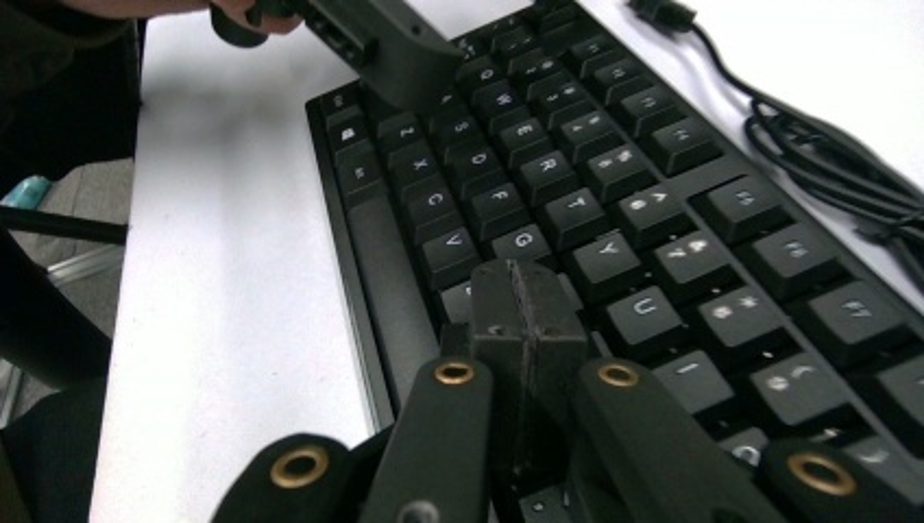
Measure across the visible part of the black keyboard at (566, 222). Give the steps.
Real size: about 16.8 cm
Edges: (323, 180), (877, 277)
Size in pixels = sqrt((877 - 323)^2 + (277 - 180)^2) = 562 px
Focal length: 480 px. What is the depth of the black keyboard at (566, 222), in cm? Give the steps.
Distance = focal length * real size / size in pixels = 480 * 16.8 / 562 = 14.3 cm
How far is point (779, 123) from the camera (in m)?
0.160
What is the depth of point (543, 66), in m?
0.180
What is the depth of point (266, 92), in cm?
24.9
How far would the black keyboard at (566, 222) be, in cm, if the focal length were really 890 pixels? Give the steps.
Distance = focal length * real size / size in pixels = 890 * 16.8 / 562 = 26.6 cm
